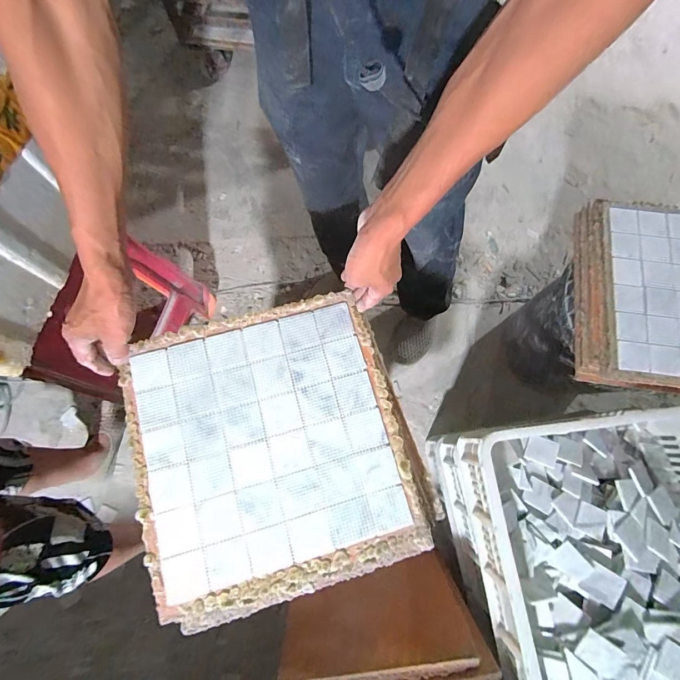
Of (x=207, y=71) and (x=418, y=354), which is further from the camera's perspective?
(x=207, y=71)

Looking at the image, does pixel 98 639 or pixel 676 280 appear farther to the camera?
pixel 98 639

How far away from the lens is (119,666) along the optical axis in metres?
0.692

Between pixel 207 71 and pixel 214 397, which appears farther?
pixel 207 71

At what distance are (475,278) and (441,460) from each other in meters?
0.540

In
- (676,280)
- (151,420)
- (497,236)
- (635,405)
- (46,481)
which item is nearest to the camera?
(151,420)

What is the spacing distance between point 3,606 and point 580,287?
100.7cm

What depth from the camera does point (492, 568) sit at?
22.90 inches

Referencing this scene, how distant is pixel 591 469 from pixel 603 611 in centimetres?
19.6

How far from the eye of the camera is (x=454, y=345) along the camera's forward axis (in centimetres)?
94.9

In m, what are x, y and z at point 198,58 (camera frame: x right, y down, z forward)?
(-0.453, -0.903, 1.100)

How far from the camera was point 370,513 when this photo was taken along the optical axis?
422 mm

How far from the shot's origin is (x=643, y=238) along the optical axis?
1.898ft

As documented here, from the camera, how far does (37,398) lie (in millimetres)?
952

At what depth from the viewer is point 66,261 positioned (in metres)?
0.519

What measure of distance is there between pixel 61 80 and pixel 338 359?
1.208ft

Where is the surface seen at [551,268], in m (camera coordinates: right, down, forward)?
(0.611, -0.207, 0.989)

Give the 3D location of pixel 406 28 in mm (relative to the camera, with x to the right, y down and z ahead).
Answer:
(70, -326, 359)

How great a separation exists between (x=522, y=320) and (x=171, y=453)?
0.798 m

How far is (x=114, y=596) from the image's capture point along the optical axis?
2.548ft

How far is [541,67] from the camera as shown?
24.1 centimetres

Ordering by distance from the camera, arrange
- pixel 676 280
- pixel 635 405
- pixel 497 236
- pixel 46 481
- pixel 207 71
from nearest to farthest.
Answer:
pixel 676 280, pixel 46 481, pixel 635 405, pixel 497 236, pixel 207 71

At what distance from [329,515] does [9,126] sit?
60.6 cm
